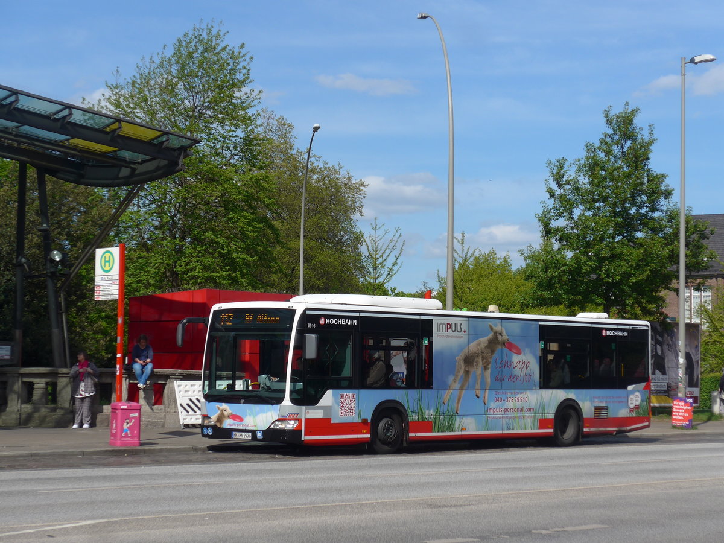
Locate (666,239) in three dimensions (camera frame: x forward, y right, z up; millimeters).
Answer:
(30797, 10242, 1084)

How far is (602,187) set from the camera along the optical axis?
99.7 feet

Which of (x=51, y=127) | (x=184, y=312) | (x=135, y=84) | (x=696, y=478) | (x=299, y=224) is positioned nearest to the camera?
(x=696, y=478)

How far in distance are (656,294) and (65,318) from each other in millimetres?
19706

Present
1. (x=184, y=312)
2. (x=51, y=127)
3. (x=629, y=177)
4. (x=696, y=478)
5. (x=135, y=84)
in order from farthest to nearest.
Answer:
(x=135, y=84) > (x=629, y=177) > (x=184, y=312) > (x=51, y=127) > (x=696, y=478)

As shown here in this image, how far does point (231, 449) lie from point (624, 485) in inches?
312

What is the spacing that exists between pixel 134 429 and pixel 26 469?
337 centimetres

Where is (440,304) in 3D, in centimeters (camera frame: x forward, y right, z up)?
(1881, 162, -69)

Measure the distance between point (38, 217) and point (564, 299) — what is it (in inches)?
683

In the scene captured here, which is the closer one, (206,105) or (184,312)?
(184,312)

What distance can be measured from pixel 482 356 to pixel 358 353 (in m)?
3.48

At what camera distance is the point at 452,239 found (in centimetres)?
2358

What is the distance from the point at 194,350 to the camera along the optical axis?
22734mm

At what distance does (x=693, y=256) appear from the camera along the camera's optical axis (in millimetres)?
31016

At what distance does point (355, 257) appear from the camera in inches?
2496

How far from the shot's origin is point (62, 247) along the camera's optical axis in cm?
2942

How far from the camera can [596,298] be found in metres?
30.3

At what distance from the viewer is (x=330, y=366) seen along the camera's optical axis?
16469mm

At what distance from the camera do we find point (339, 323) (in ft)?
54.7

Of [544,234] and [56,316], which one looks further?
[544,234]

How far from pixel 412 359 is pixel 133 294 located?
78.6 ft

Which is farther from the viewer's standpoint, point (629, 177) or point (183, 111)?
point (183, 111)

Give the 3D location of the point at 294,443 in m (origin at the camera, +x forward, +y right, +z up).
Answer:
(16.92, -1.25, -3.18)
